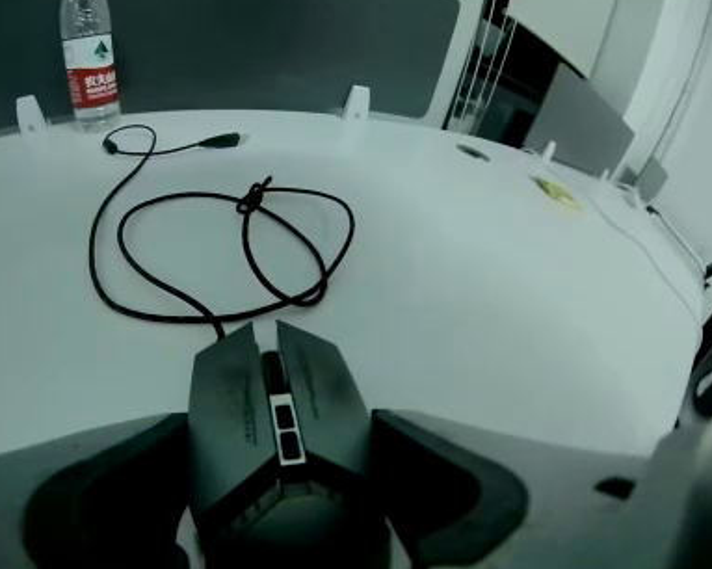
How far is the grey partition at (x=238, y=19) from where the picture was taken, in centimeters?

26.2

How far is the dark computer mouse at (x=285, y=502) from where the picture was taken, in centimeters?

7.3

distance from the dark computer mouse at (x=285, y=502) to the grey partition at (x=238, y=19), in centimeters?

48.4

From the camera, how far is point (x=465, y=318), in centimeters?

18.7

